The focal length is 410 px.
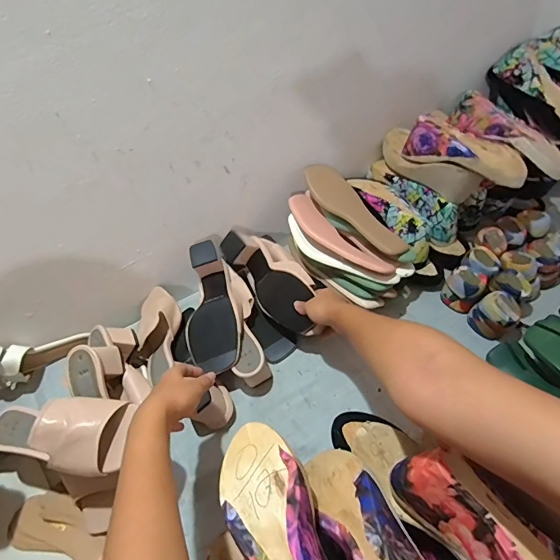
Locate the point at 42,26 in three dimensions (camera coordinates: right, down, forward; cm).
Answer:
(-27.0, -28.7, 46.7)

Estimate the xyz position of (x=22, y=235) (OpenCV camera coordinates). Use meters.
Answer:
(-0.372, -0.064, 0.595)

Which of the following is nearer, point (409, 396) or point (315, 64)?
point (409, 396)

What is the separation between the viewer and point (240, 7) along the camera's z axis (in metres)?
0.566

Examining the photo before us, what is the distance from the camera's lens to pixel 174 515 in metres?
0.318

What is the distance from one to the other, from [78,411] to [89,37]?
45.8cm

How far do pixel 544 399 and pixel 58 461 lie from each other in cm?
50.4

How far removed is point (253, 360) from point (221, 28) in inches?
19.08

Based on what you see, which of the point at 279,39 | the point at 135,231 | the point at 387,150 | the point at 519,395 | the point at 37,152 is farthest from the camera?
the point at 387,150

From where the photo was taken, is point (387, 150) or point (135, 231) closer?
point (135, 231)

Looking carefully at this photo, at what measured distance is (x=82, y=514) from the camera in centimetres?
57.5

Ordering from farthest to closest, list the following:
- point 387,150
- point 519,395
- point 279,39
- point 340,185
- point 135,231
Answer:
point 387,150 → point 340,185 → point 135,231 → point 279,39 → point 519,395

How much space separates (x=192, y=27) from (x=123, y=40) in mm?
93

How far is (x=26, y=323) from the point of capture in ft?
2.244

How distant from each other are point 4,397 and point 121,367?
27.8cm

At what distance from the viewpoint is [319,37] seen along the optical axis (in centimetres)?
66.5

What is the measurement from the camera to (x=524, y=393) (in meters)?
0.293

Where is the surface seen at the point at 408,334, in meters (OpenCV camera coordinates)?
(0.127, 0.054, 0.408)

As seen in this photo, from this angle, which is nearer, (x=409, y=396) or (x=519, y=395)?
(x=519, y=395)

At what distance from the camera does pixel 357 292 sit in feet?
2.398

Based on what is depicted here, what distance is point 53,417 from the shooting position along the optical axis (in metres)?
0.508

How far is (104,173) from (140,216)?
9.7 cm

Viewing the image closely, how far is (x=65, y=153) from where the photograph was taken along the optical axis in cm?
55.5
